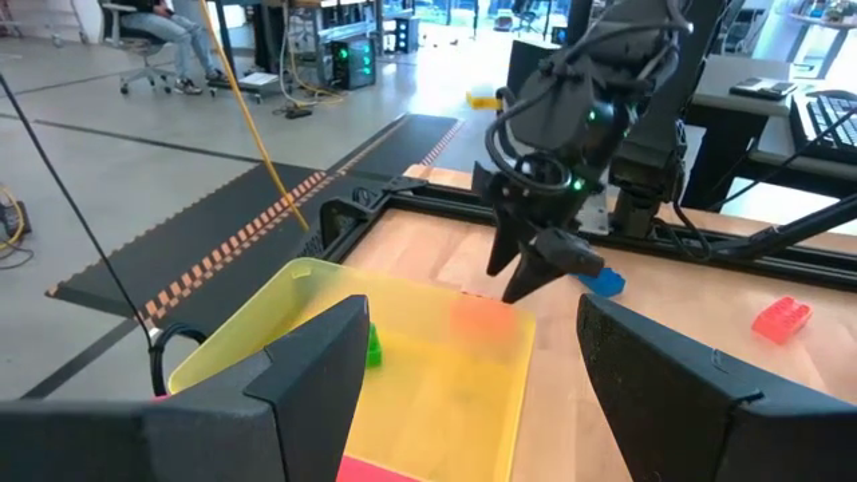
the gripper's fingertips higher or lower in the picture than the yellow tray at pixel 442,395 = higher
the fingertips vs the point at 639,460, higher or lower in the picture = higher
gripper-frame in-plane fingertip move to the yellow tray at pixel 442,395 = 0.2 cm to the left and 20.7 cm down
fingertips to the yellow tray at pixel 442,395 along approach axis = 22.6 cm
